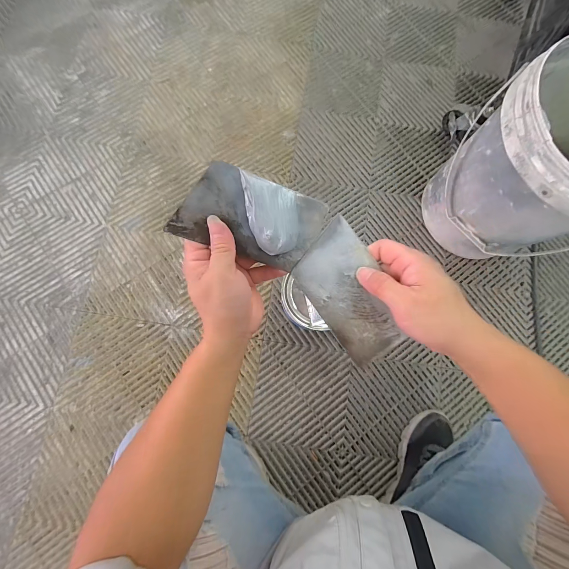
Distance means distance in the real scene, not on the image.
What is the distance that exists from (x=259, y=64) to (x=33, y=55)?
0.54 m

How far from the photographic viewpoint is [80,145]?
0.67 m

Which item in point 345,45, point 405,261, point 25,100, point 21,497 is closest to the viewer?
point 405,261

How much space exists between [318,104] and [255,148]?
211mm

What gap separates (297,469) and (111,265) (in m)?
0.60

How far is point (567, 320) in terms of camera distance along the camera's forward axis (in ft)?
2.19

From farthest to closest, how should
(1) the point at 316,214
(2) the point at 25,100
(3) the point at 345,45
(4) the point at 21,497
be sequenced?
(3) the point at 345,45, (2) the point at 25,100, (4) the point at 21,497, (1) the point at 316,214

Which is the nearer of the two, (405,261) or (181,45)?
(405,261)

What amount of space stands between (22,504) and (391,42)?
1382 mm

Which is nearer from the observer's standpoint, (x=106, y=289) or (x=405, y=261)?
(x=405, y=261)

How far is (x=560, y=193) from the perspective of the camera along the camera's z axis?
392mm

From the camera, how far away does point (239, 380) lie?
1.988 ft

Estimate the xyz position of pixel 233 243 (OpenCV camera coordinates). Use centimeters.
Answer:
(-4.6, -3.7, 25.2)

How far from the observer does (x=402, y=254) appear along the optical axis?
245mm

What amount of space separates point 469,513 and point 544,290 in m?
0.61

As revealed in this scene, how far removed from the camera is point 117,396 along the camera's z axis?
589 mm

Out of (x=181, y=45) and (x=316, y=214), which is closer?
(x=316, y=214)

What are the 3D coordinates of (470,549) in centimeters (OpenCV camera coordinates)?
(16.0, 22.9, 24.2)

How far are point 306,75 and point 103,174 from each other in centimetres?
57.5

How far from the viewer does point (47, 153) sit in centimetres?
65.4

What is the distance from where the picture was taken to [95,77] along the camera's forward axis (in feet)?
2.29

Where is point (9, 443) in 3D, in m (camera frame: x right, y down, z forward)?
(-0.554, 0.320, 0.565)

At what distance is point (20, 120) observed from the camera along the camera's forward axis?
2.143 feet
